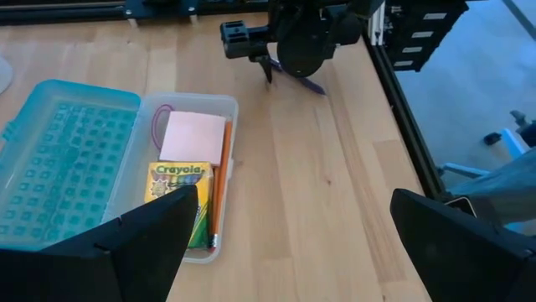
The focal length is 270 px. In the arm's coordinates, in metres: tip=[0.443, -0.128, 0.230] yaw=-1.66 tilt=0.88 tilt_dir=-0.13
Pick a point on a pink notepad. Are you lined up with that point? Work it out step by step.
Pink notepad: pixel (193, 137)
Where the gripper would land, going straight down: (271, 272)
Error right in the image ≈ -0.101 m
Error up in the image ≈ 0.158 m
Image right, in the arm's axes = (cos(yaw), sin(yaw)) = (cos(-1.66), sin(-1.66)) = (-0.089, -0.996)
Image up, in the arm's axes = (-sin(yaw), cos(yaw)) = (0.996, -0.089)
Move = error right × image right + error up × image up = -0.101 × (-0.089, -0.996) + 0.158 × (0.996, -0.089) = (0.166, 0.087) m
New position = tip + move = (0.443, -0.128) + (0.166, 0.087) = (0.609, -0.041) m
Distance to move = √(0.166² + 0.087²) = 0.187 m
Lined up (within 0.02 m)? 0.187 ≥ 0.02, so no
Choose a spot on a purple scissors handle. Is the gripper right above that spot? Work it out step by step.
Purple scissors handle: pixel (159, 126)
Where the gripper would land, going straight down: (271, 272)
Error right in the image ≈ -0.154 m
Error up in the image ≈ 0.185 m
Image right, in the arm's axes = (cos(yaw), sin(yaw)) = (cos(-1.66), sin(-1.66)) = (-0.089, -0.996)
Image up, in the arm's axes = (-sin(yaw), cos(yaw)) = (0.996, -0.089)
Move = error right × image right + error up × image up = -0.154 × (-0.089, -0.996) + 0.185 × (0.996, -0.089) = (0.198, 0.137) m
New position = tip + move = (0.443, -0.128) + (0.198, 0.137) = (0.641, 0.009) m
Distance to move = √(0.198² + 0.137²) = 0.241 m
Lined up (within 0.02 m)? 0.241 ≥ 0.02, so no
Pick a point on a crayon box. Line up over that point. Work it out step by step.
Crayon box: pixel (203, 189)
Where the gripper would land, going straight down: (271, 272)
Error right in the image ≈ -0.077 m
Error up in the image ≈ 0.082 m
Image right, in the arm's axes = (cos(yaw), sin(yaw)) = (cos(-1.66), sin(-1.66)) = (-0.089, -0.996)
Image up, in the arm's axes = (-sin(yaw), cos(yaw)) = (0.996, -0.089)
Move = error right × image right + error up × image up = -0.077 × (-0.089, -0.996) + 0.082 × (0.996, -0.089) = (0.089, 0.069) m
New position = tip + move = (0.443, -0.128) + (0.089, 0.069) = (0.532, -0.059) m
Distance to move = √(0.089² + 0.069²) = 0.113 m
Lined up to begin with (within 0.02 m)? 0.113 ≥ 0.02, so no
